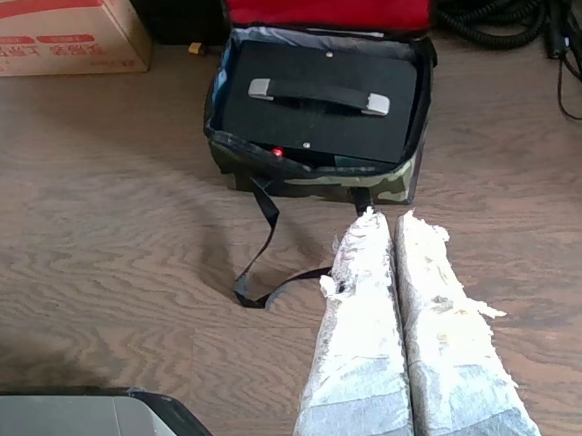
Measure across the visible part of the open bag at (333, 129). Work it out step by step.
Real span ≈ 29.4 cm
Edge pixels: (204, 129), (425, 129)
Span in pixels = 425 − 204 = 221 px
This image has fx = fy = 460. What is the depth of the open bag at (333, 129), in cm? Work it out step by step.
Depth = focal length × real span ÷ span in pixels = 460 × 29.4 ÷ 221 = 61.2 cm
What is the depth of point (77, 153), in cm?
80.0
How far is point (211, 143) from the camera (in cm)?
62.0
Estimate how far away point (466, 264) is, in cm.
71.3
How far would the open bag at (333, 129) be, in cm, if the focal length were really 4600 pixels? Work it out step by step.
Depth = focal length × real span ÷ span in pixels = 4600 × 29.4 ÷ 221 = 611.9 cm
